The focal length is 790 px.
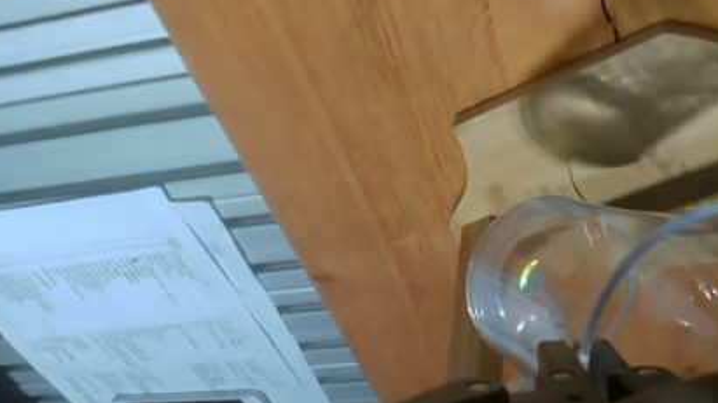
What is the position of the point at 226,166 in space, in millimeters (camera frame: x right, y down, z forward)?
(-79, -21, 484)

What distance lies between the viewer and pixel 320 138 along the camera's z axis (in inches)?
17.67

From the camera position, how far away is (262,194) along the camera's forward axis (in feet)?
1.610

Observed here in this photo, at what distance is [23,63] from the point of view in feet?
1.494

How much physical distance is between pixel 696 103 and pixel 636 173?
5.3 centimetres

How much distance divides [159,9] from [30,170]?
0.550 feet

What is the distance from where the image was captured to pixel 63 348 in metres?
0.656

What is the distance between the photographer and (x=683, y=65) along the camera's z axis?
0.363m

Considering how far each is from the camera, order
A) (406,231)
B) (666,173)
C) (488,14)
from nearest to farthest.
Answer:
(488,14) < (666,173) < (406,231)

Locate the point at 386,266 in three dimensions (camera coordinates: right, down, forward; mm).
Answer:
(18, 42, 518)

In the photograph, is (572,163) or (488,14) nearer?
(488,14)

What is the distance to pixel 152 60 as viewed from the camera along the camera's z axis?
0.436 metres

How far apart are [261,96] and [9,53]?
0.453ft

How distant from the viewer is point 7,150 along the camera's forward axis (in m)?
0.507

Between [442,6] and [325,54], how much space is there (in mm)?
69

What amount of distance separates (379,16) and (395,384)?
330mm

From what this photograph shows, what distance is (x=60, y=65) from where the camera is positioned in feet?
1.478

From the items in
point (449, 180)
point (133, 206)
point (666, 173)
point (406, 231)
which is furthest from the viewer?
point (133, 206)

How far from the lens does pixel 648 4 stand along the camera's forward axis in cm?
35.2

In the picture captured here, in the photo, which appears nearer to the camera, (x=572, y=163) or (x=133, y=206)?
(x=572, y=163)

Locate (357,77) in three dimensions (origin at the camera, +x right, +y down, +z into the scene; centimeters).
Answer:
(-0.1, -6.5, 41.3)

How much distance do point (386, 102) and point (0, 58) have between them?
0.213m

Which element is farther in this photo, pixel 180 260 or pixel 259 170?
pixel 180 260
